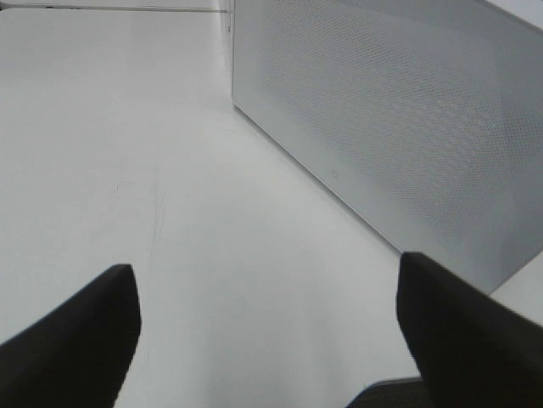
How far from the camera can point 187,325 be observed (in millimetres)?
359

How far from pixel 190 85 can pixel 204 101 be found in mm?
39

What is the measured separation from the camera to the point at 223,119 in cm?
53.3

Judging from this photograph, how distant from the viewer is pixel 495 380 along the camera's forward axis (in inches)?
2.96

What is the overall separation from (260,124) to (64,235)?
248 mm

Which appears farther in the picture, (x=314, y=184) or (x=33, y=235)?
(x=314, y=184)

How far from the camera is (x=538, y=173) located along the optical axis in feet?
0.870

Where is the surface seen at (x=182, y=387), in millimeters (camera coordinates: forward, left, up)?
(327, 67, -156)

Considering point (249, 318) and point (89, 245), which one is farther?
point (89, 245)

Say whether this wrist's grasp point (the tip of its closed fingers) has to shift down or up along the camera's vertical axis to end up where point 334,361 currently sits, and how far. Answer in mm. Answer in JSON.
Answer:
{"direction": "down", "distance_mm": 114}

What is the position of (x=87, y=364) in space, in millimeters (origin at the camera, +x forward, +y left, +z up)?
(90, 39, -38)

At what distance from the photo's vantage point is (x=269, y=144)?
51.1 cm

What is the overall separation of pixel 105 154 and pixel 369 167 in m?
0.294

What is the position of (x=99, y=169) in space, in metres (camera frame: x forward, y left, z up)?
(0.464, 0.188, 0.018)

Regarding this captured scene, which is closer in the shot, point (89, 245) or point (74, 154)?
point (89, 245)

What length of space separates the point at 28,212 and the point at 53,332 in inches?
15.42

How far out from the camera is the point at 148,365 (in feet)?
1.100

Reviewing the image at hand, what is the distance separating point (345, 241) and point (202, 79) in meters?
0.309

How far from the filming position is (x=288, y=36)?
15.59 inches

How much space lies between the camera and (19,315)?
354mm

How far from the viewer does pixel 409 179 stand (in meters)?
0.357

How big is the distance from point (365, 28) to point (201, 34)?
1.296 feet

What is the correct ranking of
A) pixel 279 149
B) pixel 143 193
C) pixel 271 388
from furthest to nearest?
1. pixel 279 149
2. pixel 143 193
3. pixel 271 388

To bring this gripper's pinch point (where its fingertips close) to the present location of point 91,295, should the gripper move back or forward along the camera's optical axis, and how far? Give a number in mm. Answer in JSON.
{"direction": "back", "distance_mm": 23}

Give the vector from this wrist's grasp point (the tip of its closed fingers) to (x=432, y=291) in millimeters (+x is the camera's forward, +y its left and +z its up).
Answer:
(-22, -38, 7)

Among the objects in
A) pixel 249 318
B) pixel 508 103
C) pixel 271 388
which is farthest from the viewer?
pixel 249 318

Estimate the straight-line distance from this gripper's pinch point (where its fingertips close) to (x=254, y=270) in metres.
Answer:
0.281
